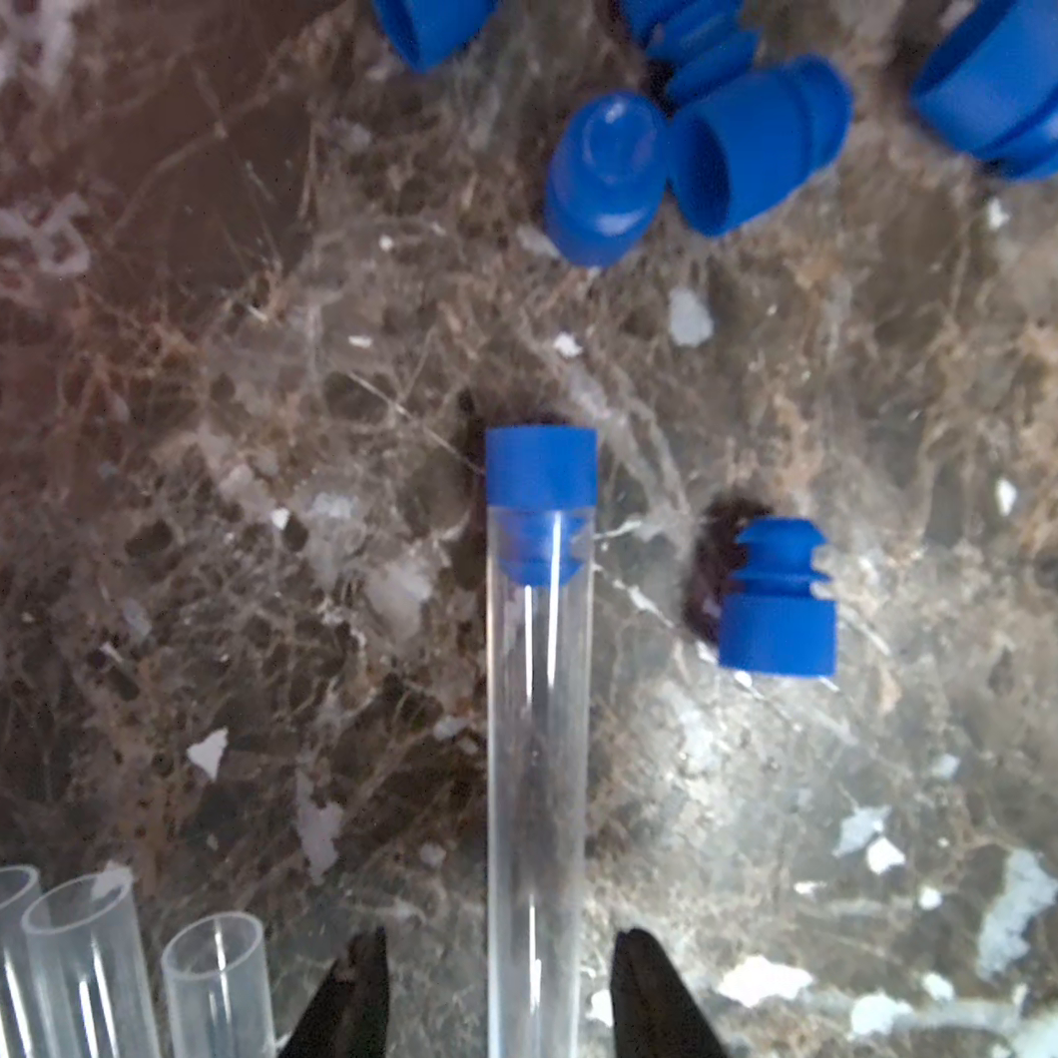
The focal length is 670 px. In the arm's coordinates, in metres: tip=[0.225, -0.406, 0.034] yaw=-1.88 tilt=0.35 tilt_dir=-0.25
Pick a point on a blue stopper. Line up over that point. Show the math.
Blue stopper: pixel (776, 626)
Spot straight below the gripper: (493, 889)
Gap right in the image ≈ 0.038 m
Gap up in the image ≈ 0.045 m
Image right, in the arm's axes = (cos(yaw), sin(yaw)) = (cos(-1.88), sin(-1.88)) = (-0.304, -0.953)
Image up, in the arm's axes = (-sin(yaw), cos(yaw)) = (0.953, -0.304)
Move = gap right × image right + gap up × image up = 0.038 × (-0.304, -0.953) + 0.045 × (0.953, -0.304) = (0.031, -0.050) m
New position = tip + move = (0.225, -0.406) + (0.031, -0.050) = (0.256, -0.456) m
Length of the move = √(0.031² + (-0.050)²) = 0.059 m
Already lined up (within 0.02 m)? 0.059 ≥ 0.02, so no
